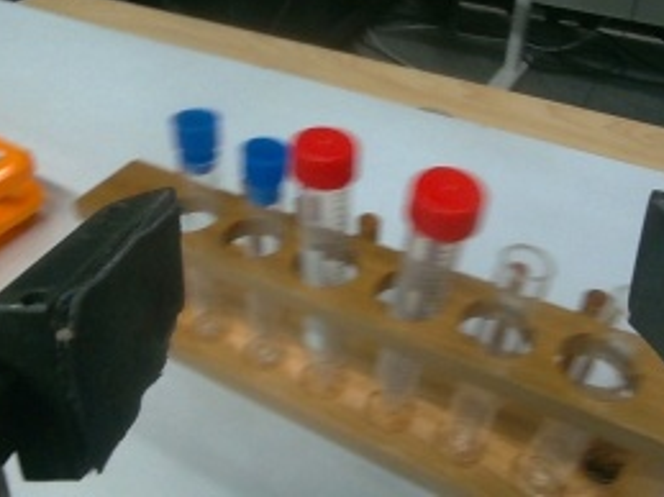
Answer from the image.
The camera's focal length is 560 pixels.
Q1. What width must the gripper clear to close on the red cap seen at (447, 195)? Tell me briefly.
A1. About 18mm across.

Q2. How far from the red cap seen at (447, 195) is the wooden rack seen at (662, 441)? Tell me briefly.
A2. About 85mm.

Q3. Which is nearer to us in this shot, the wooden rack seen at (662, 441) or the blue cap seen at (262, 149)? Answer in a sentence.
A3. Pretty sure it's the wooden rack.

